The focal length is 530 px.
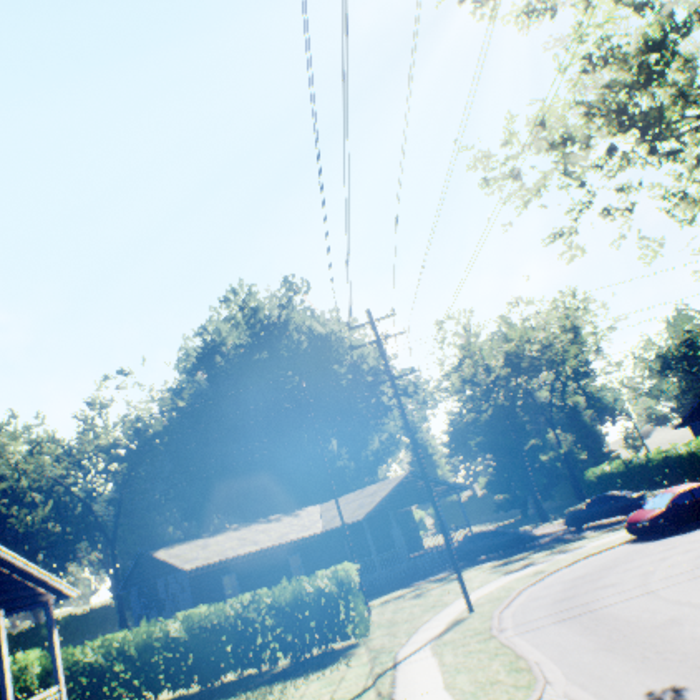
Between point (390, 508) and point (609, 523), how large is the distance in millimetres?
13280

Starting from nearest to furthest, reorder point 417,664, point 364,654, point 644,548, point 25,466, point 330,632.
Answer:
1. point 417,664
2. point 364,654
3. point 330,632
4. point 644,548
5. point 25,466

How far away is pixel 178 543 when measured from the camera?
33.6 meters

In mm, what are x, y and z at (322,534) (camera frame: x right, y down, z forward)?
(-2028, 13164, 36502)

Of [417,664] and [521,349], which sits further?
[521,349]

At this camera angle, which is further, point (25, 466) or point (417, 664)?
point (25, 466)

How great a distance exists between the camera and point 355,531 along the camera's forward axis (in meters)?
38.5

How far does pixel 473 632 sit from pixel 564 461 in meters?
51.0

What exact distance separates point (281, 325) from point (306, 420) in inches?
454

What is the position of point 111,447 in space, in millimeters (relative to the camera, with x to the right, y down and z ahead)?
(-19277, 7907, 40921)

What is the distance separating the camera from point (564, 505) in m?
61.6

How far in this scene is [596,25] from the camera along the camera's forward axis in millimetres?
17182

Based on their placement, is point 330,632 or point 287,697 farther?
point 330,632

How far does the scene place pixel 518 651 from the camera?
12528 mm

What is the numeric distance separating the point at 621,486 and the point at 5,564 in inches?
2216

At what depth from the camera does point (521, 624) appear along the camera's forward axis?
50.0 ft

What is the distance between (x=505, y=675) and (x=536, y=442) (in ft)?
180

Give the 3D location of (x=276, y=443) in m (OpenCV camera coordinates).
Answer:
(-7.04, 8.91, 48.69)

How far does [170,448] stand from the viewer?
165ft

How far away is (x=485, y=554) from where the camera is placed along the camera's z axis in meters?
32.3

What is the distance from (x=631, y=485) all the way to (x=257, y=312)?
132ft

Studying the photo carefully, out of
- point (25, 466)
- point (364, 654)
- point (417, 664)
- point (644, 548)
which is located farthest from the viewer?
point (25, 466)

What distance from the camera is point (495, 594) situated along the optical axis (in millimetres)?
20195
